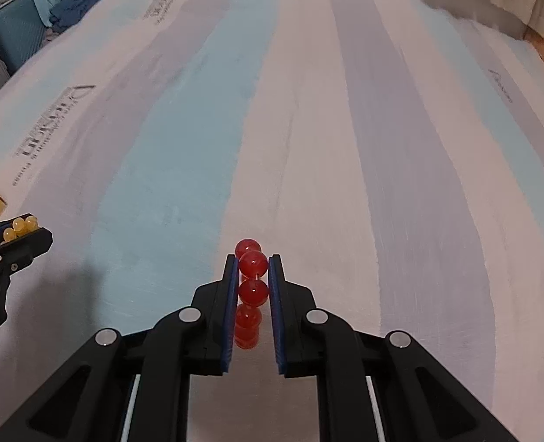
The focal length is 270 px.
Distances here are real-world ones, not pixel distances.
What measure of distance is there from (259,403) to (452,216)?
278 millimetres

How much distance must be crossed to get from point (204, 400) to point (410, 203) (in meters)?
0.28

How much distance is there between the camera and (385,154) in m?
0.31

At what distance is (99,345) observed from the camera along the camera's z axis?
0.06 metres

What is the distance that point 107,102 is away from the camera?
35.9cm

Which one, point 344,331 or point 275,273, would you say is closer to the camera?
point 344,331

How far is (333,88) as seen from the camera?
386 mm

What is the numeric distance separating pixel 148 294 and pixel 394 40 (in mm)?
705

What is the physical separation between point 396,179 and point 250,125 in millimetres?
193

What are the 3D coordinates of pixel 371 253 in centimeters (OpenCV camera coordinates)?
(9.4, 3.2, 24.4)

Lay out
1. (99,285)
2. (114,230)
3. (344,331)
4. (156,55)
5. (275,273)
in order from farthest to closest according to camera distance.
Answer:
(156,55) > (114,230) > (99,285) > (275,273) > (344,331)

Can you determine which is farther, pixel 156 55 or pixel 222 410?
pixel 156 55

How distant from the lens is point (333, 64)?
424 millimetres

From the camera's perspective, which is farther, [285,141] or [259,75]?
[259,75]

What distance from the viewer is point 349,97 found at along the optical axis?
1.232 feet

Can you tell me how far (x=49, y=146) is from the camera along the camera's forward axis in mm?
307

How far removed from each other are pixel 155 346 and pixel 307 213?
0.713ft

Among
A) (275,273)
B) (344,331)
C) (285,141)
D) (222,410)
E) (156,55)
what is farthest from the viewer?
(156,55)

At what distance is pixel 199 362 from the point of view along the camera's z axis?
0.06 metres

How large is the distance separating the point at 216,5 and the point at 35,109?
0.55 metres

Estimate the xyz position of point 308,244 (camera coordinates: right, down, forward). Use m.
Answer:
(0.034, 0.021, 0.248)

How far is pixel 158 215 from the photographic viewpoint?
25.8 cm

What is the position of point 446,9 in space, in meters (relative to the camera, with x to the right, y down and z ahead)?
(0.705, -0.790, 0.634)
